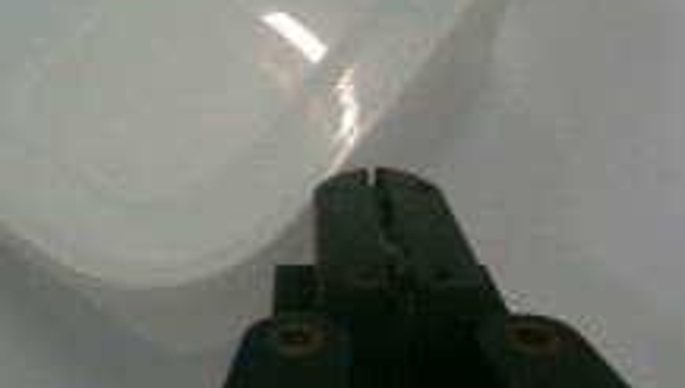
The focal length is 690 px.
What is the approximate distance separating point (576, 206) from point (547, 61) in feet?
0.135

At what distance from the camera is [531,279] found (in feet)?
0.535

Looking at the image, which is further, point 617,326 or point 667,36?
point 667,36

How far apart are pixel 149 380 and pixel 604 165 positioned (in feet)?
0.398

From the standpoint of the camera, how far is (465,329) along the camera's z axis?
7.7 cm

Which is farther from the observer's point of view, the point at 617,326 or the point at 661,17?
the point at 661,17

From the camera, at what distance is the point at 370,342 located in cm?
7.8

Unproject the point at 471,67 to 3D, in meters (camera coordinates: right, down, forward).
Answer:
(0.033, -0.033, 0.179)

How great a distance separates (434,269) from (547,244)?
9.3cm

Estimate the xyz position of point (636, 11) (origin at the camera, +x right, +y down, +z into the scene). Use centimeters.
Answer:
(7.9, -5.0, 18.8)

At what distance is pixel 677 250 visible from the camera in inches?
6.44

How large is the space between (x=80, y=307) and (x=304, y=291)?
0.320 feet

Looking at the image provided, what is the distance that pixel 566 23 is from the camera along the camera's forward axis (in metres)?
0.187

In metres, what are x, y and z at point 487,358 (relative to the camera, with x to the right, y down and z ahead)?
(0.014, 0.016, 0.068)

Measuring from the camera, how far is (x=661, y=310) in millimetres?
159

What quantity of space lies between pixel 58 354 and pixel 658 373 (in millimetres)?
137

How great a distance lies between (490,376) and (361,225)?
0.032 metres

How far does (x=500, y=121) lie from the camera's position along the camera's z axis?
0.583ft

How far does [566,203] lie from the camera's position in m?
0.169

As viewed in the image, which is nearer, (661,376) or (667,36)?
(661,376)

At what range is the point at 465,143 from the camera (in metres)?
0.176
